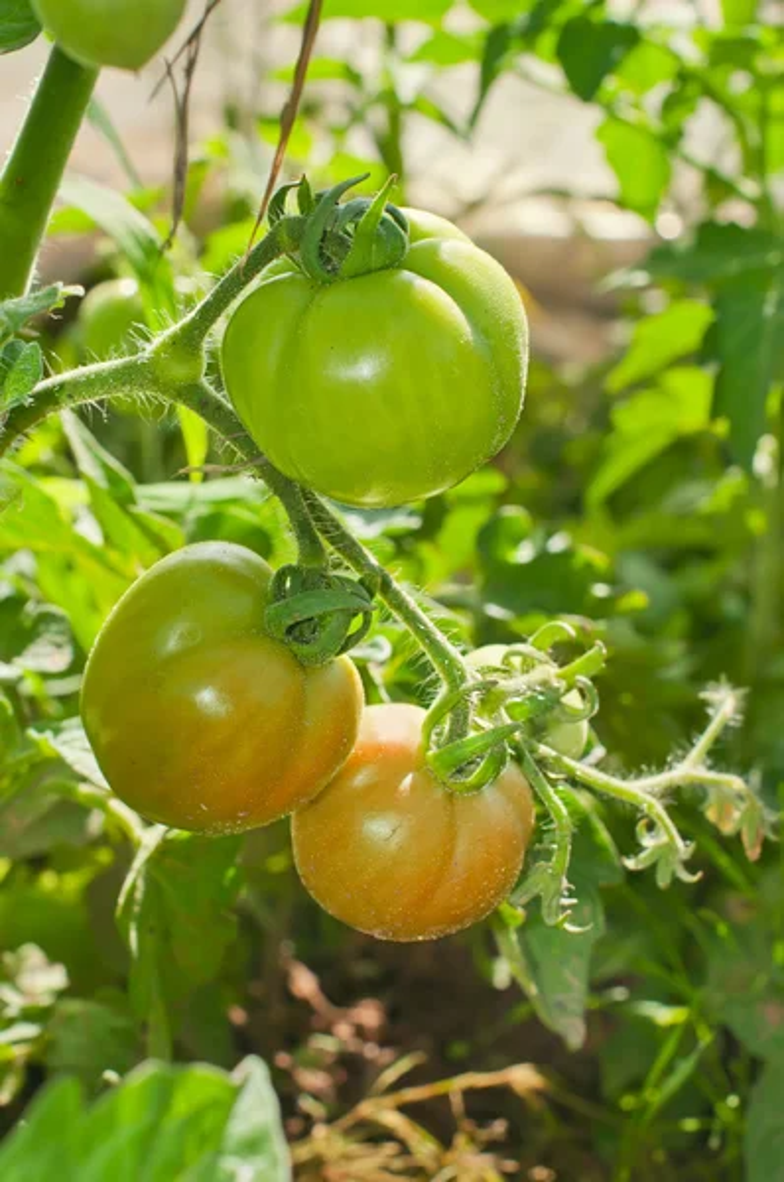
The true width of the green stem at (391, 593) is 0.005m.
The estimated width of the leaf at (178, 915) is 0.034m.
Between the tomato at (381, 369) and the leaf at (178, 915), the one closer to the camera is the tomato.
The physical width of the tomato at (381, 369) comes out to 0.064m.
The 3D distance between the tomato at (381, 369) and the leaf at (178, 915) comes to 0.236m.
